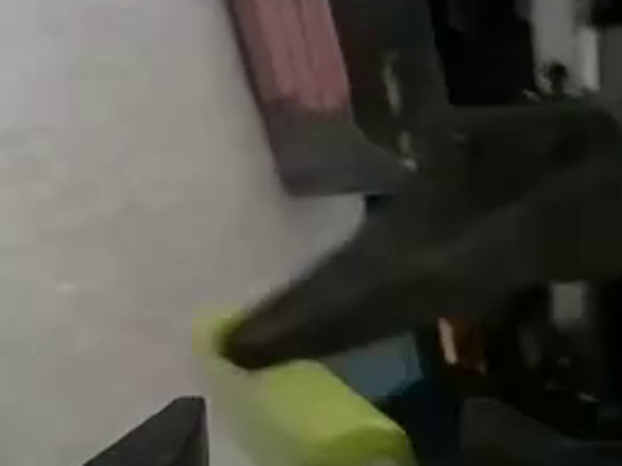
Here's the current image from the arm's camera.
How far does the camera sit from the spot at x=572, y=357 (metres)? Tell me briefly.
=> From the viewpoint of this photo, the spot at x=572, y=357 is 0.184 metres away.
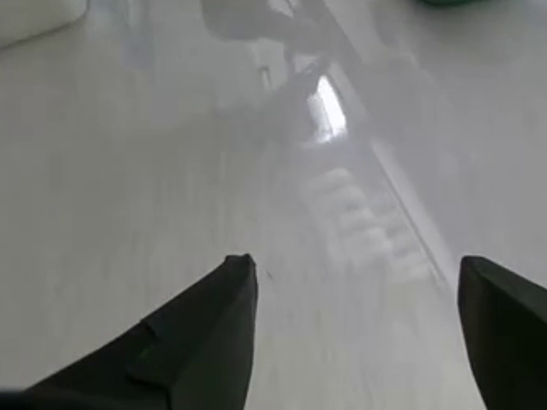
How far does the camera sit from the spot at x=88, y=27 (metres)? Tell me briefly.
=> From the viewpoint of this photo, the spot at x=88, y=27 is 0.552 metres away.
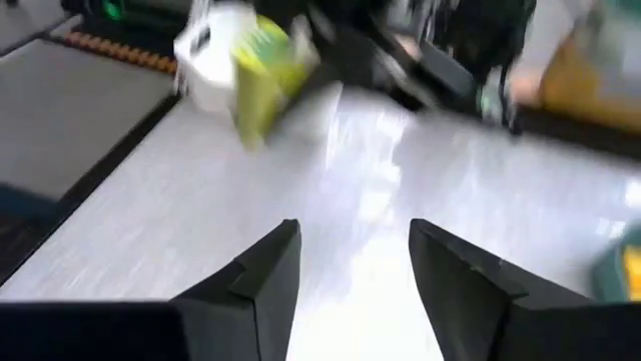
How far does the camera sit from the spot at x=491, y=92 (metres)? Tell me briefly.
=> From the viewpoint of this photo, the spot at x=491, y=92 is 0.491 metres away.
